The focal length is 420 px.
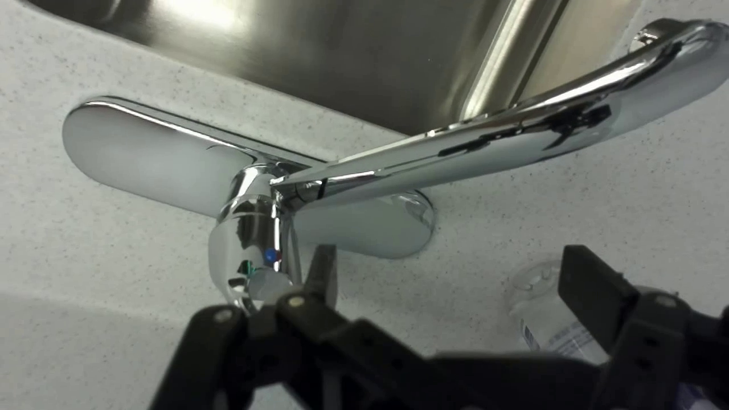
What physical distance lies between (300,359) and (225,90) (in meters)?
0.204

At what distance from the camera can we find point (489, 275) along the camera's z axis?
36.1cm

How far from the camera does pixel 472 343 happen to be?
39.6 cm

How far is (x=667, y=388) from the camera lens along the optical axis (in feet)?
0.253

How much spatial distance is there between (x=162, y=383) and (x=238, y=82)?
217mm

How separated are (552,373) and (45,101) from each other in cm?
30.8

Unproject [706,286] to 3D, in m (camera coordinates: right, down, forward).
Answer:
(0.321, 0.076, 0.395)

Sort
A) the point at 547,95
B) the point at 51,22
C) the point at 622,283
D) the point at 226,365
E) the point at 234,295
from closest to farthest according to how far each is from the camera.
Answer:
1. the point at 226,365
2. the point at 622,283
3. the point at 547,95
4. the point at 234,295
5. the point at 51,22

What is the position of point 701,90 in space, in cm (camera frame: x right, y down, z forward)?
(11.6, -4.0, 14.4)

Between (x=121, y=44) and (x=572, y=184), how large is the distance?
0.328m

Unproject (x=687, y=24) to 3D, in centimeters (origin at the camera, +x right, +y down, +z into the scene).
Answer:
(10.9, -6.2, 14.2)

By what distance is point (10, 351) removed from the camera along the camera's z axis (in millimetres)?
275

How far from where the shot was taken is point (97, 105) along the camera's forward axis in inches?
10.04

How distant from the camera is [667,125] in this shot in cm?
31.5

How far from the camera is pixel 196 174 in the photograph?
277mm

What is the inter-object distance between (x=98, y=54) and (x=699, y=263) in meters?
0.502

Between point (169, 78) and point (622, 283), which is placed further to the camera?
point (169, 78)

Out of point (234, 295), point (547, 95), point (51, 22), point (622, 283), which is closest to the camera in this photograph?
point (622, 283)

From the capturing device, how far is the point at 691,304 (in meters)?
0.404

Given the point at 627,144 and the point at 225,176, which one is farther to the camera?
the point at 627,144

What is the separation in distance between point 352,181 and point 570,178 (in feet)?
0.650

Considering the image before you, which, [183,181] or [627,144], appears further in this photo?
[627,144]

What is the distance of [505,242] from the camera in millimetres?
346
